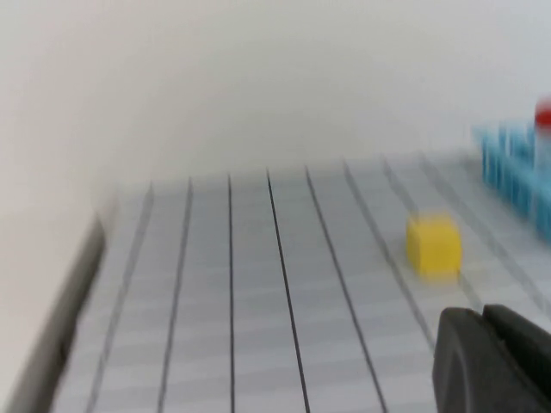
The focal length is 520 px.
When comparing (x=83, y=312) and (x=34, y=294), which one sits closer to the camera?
(x=83, y=312)

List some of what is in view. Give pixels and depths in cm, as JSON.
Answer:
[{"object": "yellow cube", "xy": [432, 243], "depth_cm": 44.5}]

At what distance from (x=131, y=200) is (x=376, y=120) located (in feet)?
1.052

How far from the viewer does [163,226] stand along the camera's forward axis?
0.577 m

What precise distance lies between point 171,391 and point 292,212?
0.265 metres

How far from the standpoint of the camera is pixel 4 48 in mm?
588

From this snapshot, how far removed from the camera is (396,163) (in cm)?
68.3

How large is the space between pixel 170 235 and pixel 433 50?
374mm

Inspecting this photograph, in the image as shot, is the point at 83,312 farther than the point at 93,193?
No

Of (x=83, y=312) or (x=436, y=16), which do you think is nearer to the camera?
(x=83, y=312)

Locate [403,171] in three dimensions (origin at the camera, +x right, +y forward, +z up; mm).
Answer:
(158, 659, 51)

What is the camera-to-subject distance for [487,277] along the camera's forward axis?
454 millimetres

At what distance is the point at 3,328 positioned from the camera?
1.595 feet

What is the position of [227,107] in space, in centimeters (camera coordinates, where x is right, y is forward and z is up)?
(-6.0, 63.7, 12.7)

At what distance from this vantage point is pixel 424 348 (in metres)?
0.385

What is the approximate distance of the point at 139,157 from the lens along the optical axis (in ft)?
2.157

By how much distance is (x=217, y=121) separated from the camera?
2.112 feet

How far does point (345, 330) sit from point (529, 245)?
0.210 metres
